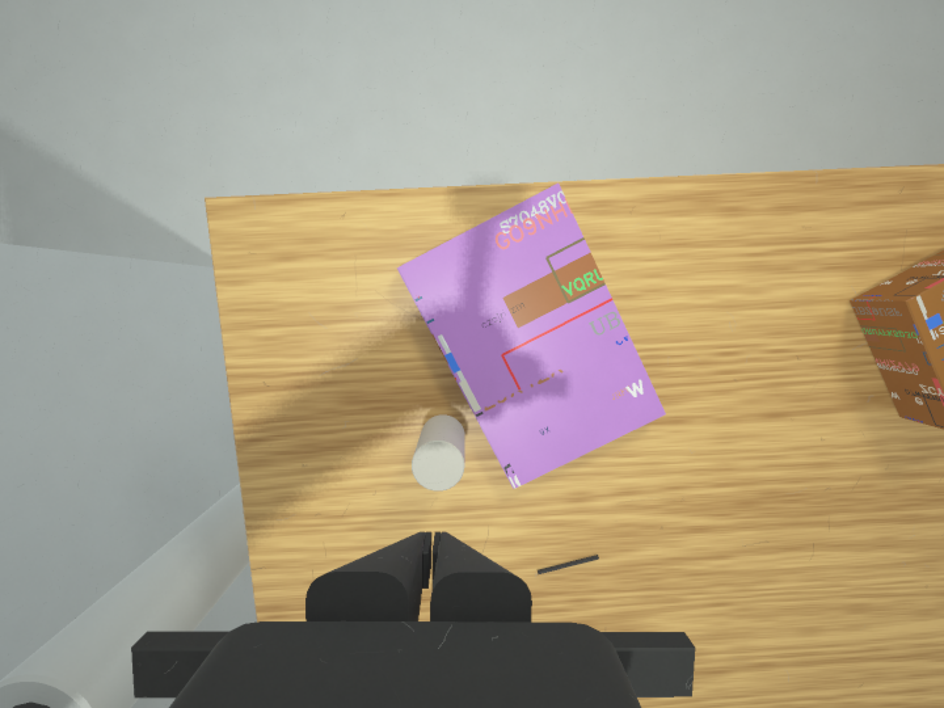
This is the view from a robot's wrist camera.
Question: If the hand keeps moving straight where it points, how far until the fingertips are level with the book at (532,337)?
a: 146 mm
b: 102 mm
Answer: a

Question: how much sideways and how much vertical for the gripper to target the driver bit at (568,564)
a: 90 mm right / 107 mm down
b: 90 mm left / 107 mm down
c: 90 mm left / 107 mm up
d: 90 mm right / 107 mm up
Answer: a

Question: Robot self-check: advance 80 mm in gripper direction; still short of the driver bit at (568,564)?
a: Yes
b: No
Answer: a

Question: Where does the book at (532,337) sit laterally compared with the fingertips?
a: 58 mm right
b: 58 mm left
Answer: a

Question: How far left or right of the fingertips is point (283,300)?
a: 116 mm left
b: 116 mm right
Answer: a

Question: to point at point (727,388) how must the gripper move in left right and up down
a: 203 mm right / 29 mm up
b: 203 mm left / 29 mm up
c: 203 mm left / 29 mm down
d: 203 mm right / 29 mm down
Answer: a

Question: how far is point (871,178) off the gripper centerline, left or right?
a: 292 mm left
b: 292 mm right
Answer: b

